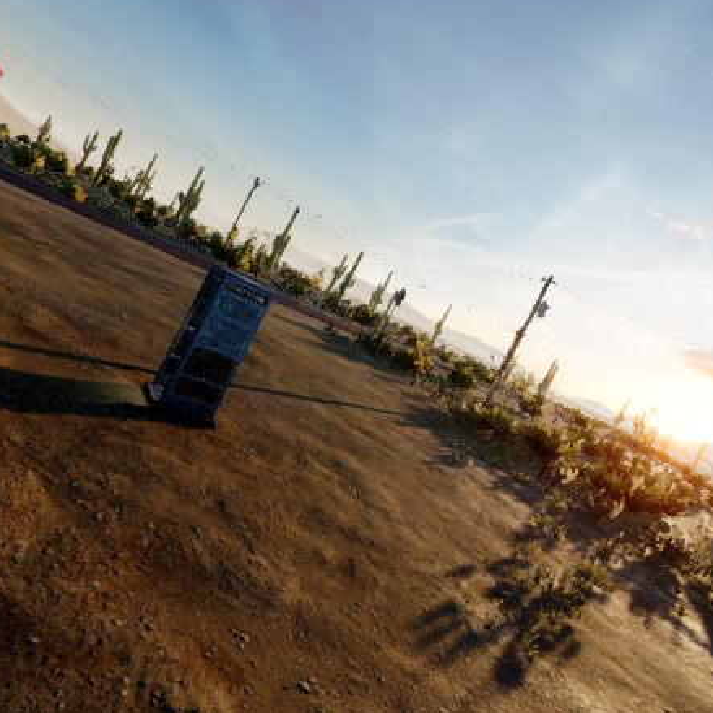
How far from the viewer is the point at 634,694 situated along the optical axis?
8.02 meters

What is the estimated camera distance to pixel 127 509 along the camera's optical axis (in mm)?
6260

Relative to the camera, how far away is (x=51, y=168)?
53.8 m

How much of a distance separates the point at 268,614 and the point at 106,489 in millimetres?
2424

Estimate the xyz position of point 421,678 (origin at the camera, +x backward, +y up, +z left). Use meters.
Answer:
(-5.97, -3.49, -0.73)

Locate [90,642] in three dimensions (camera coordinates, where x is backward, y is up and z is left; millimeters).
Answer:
(-4338, -2218, 2077)

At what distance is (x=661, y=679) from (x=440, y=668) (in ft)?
17.3

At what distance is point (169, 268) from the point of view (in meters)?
26.0

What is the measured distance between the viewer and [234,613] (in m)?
5.54

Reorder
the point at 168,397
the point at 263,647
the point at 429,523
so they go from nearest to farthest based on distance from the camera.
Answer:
the point at 263,647 < the point at 168,397 < the point at 429,523

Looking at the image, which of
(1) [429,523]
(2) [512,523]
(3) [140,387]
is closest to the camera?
(3) [140,387]

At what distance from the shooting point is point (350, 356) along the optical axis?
2812 cm

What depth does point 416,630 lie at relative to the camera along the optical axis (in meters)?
6.84

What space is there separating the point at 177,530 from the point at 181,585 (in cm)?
92

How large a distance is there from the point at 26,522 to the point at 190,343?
169 inches

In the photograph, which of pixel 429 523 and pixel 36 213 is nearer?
pixel 429 523

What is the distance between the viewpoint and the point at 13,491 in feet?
18.2

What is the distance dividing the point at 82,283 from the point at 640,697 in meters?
16.3

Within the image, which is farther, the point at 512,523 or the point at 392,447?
the point at 392,447

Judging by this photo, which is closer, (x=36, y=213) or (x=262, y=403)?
(x=262, y=403)

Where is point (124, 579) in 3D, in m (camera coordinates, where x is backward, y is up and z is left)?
(-5.18, -2.08, 2.19)

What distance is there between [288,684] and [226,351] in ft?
18.7

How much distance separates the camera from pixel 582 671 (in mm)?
7913
